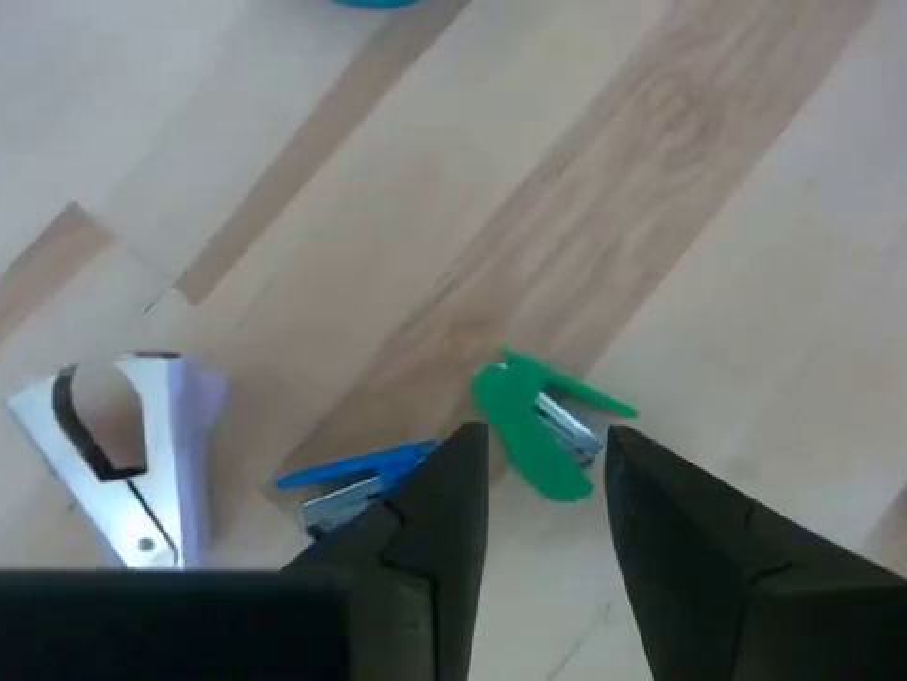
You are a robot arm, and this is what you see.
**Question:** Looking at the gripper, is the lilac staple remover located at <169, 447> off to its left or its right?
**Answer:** Left

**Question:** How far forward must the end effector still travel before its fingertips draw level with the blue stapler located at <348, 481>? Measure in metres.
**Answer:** 0.040 metres

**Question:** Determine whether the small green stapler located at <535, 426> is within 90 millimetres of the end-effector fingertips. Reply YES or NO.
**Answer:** YES

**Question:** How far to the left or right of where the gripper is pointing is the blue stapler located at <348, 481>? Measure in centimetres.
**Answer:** 4.7 centimetres to the left

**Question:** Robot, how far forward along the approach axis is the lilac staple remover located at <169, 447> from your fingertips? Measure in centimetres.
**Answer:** 2.7 centimetres

